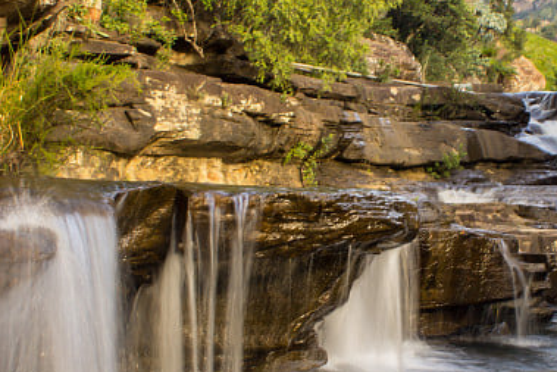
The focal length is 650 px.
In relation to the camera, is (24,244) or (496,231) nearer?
(24,244)

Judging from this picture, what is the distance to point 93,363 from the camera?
4.33m

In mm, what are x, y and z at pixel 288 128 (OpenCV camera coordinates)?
(250, -1172, 13398)

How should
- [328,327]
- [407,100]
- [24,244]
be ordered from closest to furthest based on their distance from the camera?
[24,244] → [328,327] → [407,100]

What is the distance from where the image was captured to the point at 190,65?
46.7ft

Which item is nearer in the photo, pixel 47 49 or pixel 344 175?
pixel 47 49

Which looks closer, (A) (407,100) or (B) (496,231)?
(B) (496,231)

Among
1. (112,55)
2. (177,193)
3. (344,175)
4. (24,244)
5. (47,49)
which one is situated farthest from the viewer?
(344,175)

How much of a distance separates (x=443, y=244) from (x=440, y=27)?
794 inches

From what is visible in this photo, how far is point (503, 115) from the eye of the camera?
1793 centimetres

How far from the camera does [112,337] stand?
4541mm

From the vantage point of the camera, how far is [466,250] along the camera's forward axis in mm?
7442

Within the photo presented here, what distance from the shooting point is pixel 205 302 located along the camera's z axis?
5428 mm

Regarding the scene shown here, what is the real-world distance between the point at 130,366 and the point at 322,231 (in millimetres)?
1915

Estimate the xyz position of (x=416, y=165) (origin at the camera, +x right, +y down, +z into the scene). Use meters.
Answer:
(3.28, -0.49, 15.00)

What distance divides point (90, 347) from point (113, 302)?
0.42m

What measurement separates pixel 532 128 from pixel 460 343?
12.3 metres

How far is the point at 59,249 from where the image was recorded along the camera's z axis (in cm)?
432

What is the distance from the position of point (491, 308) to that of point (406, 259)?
174cm

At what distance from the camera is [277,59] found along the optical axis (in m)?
14.0

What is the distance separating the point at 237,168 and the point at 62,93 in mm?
5519

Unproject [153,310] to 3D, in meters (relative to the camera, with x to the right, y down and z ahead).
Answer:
(-0.99, 1.02, 5.44)

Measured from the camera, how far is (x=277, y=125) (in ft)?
43.5
